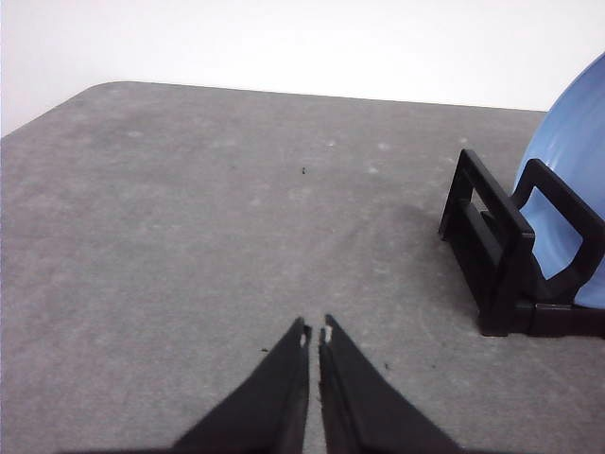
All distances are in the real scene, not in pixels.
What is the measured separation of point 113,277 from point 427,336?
8.66 inches

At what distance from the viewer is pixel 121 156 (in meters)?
0.470

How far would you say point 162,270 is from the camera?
0.314 metres

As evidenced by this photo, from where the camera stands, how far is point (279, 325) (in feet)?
0.905

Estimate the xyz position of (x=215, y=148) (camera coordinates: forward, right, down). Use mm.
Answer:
(500, -116, -90)

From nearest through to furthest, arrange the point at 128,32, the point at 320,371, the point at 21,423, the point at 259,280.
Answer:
the point at 320,371
the point at 21,423
the point at 259,280
the point at 128,32

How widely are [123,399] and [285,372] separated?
0.176m

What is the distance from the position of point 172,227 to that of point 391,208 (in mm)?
200

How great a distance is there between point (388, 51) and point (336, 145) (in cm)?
22.6

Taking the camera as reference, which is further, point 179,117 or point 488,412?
point 179,117

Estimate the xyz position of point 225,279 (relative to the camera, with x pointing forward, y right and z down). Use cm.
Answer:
(31.1, -6.5, 3.9)

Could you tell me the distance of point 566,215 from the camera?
0.930 ft

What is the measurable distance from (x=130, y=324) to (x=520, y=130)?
1.866 feet

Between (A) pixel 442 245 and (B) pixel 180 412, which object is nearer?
(B) pixel 180 412

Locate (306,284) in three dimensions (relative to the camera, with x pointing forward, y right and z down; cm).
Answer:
(31.1, -0.6, 4.2)

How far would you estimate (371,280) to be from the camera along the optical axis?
320mm

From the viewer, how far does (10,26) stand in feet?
2.190

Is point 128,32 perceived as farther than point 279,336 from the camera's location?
Yes

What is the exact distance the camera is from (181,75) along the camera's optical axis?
696mm

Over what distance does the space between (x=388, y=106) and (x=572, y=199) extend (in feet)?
1.409

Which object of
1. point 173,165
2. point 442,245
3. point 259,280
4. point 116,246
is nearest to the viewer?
point 259,280

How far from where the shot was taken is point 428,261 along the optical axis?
0.343m

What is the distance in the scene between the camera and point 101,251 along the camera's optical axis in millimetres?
330
